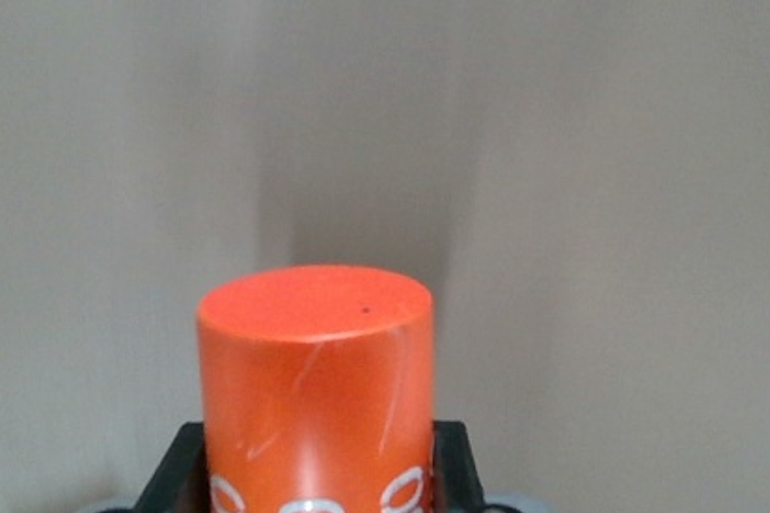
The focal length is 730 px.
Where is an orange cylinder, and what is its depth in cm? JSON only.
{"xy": [316, 355], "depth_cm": 11.6}
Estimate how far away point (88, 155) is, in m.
0.20
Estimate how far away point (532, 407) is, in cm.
22.9
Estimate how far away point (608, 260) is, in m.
0.23
